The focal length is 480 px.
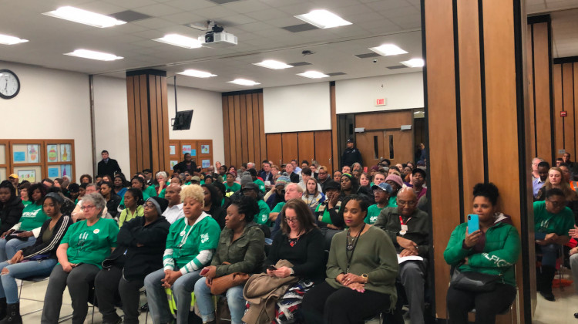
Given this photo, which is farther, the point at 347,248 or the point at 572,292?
the point at 572,292

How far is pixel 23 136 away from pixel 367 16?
350 inches

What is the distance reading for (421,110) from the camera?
606 inches

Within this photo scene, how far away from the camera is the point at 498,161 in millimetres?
3684

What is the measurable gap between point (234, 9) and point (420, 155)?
31.0ft

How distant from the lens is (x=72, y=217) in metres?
6.16

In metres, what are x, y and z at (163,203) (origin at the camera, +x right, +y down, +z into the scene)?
(-1.37, 0.45, 5.21)

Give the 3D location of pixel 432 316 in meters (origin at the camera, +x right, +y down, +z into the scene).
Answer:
(1.24, 1.33, 4.09)

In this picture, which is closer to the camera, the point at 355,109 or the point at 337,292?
the point at 337,292

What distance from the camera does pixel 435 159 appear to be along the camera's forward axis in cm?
395

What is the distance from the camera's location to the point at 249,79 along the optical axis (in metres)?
15.7

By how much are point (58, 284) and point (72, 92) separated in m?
9.92

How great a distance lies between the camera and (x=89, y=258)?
15.1 feet

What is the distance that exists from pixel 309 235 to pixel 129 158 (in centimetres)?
1213

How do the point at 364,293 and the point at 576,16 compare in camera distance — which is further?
the point at 576,16

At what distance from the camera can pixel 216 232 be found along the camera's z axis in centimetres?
432

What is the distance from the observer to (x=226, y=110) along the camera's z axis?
18766mm

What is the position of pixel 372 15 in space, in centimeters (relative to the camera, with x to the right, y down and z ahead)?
(155, -270, 880)

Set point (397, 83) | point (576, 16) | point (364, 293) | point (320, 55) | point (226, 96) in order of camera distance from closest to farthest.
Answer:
point (364, 293), point (576, 16), point (320, 55), point (397, 83), point (226, 96)

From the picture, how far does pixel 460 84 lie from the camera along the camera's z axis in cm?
383

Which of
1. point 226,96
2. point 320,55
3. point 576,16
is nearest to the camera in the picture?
point 576,16

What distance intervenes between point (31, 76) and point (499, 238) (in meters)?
12.0

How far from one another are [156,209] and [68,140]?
977 centimetres
